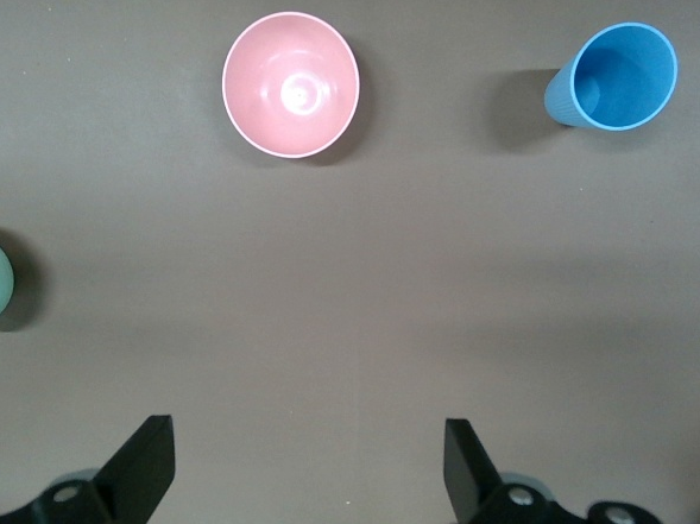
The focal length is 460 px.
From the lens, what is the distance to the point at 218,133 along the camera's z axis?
51.1 cm

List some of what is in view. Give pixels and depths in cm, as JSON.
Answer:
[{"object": "cup", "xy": [615, 80], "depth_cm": 43.9}, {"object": "pink bowl", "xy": [291, 84], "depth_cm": 48.2}]

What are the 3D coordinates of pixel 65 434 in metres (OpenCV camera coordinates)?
(-0.381, 0.231, 0.606)

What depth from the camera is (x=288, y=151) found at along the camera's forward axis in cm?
46.9

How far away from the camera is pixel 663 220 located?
1.619ft

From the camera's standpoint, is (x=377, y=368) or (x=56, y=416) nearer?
(x=377, y=368)

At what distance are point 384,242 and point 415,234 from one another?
1.41 inches

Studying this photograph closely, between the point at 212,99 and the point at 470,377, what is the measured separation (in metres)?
0.434

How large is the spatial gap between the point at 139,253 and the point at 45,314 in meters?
0.156

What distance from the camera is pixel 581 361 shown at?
0.531 m

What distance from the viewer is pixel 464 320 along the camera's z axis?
0.532 metres

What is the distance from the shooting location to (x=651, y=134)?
1.567ft

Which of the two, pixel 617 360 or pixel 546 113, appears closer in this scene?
pixel 546 113

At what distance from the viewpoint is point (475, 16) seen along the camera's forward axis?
1.534 feet

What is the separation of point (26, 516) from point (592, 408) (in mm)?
579

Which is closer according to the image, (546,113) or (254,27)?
(254,27)

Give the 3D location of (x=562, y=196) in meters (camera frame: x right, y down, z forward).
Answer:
(0.229, -0.071, 0.497)

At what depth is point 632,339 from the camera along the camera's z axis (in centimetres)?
52.1
